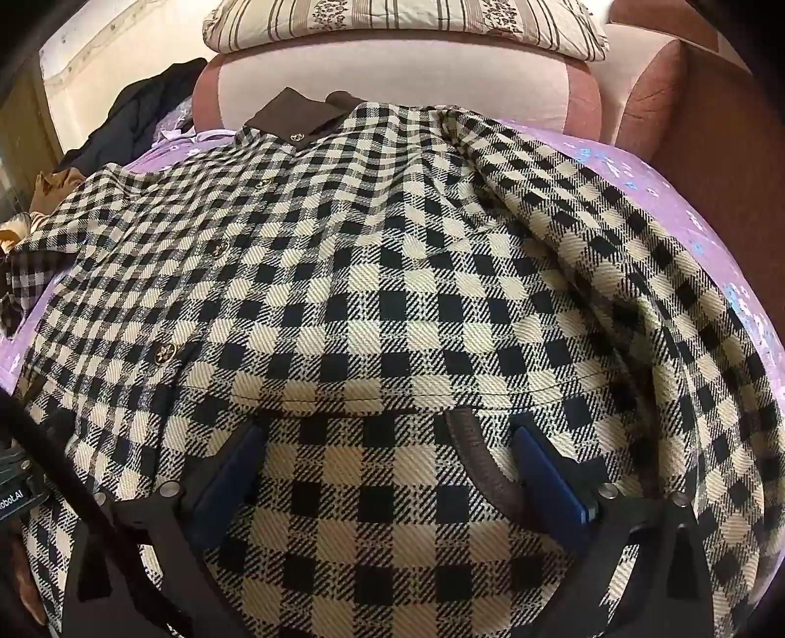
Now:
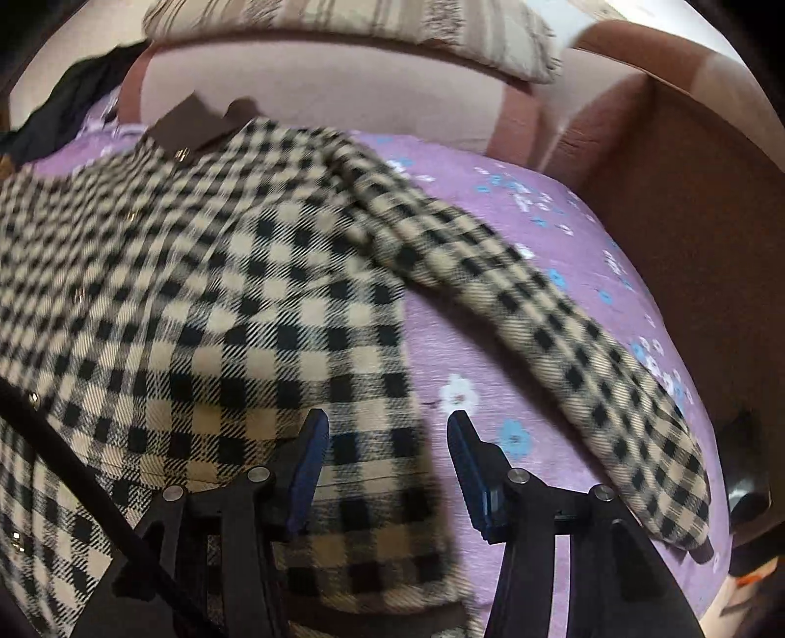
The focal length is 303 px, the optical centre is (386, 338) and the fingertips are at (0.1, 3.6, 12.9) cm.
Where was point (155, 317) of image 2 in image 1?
[342, 250]
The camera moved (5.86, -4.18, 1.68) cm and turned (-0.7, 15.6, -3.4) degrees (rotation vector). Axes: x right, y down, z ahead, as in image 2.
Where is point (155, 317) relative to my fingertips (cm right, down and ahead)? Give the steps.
In image 1: (342, 250)
Lens distortion: too large to triangulate
Depth by eye ≈ 13.5 cm
Right of the camera ≈ -13.2 cm
Down from the camera ≈ -1.2 cm
Offset = (right, down, depth) - fingertips = (-13.2, -1.2, 13.5) - (0.1, 3.6, 12.9) = (-13.3, -4.8, 0.6) cm
If I closed now, would that point be between the fingertips? no
